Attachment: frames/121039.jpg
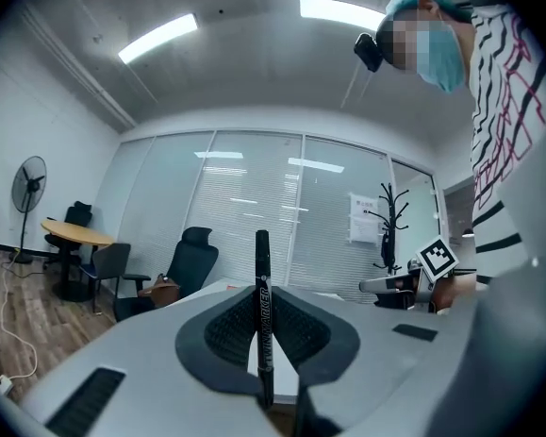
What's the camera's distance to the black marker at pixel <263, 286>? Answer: 0.10 metres
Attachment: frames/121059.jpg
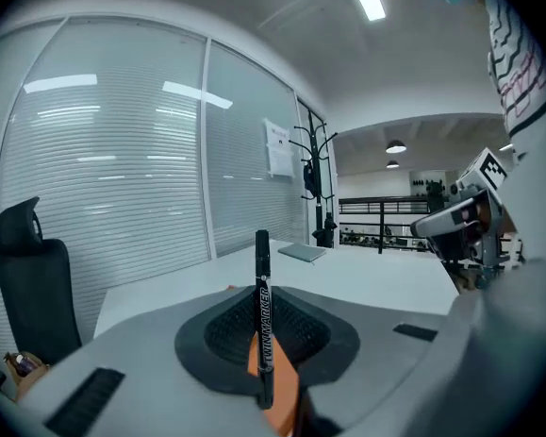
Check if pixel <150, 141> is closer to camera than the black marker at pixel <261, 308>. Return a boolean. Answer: false
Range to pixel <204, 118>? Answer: 0.67 metres
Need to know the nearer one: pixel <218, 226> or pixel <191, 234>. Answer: pixel <191, 234>
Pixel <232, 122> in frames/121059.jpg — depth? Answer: 0.83 metres
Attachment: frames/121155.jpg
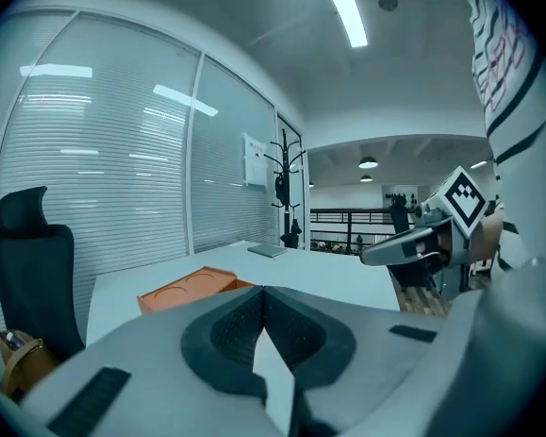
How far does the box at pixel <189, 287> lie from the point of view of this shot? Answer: 0.33 metres
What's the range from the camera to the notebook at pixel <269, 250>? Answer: 0.87 metres
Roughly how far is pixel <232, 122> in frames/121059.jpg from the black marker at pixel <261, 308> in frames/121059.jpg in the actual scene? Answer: 1.06 metres
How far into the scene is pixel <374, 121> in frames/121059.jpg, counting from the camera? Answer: 1.71 metres
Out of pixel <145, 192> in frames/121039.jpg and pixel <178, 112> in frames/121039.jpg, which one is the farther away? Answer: pixel <178, 112> in frames/121039.jpg
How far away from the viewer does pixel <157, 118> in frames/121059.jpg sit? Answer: 0.48 metres
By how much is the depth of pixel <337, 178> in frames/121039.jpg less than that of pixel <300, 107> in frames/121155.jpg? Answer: 0.98 metres
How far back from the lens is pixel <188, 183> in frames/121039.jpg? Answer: 1.43 metres
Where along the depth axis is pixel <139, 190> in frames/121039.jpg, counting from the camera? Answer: 1.45 metres
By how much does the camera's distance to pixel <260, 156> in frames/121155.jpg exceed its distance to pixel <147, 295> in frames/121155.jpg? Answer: 1.16 metres
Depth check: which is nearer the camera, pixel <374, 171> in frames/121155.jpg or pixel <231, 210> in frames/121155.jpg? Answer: pixel <231, 210> in frames/121155.jpg
